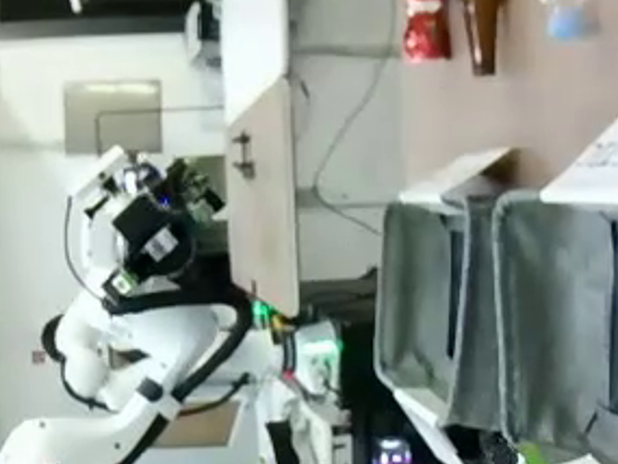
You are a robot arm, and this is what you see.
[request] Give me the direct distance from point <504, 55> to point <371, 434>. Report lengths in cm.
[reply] 159.5
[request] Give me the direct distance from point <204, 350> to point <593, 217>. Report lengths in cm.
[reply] 47.6
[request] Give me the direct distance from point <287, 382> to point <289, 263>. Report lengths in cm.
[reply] 38.0
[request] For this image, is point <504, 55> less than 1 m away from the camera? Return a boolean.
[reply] true
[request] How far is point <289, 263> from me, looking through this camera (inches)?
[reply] 82.2
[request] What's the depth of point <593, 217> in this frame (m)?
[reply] 0.624
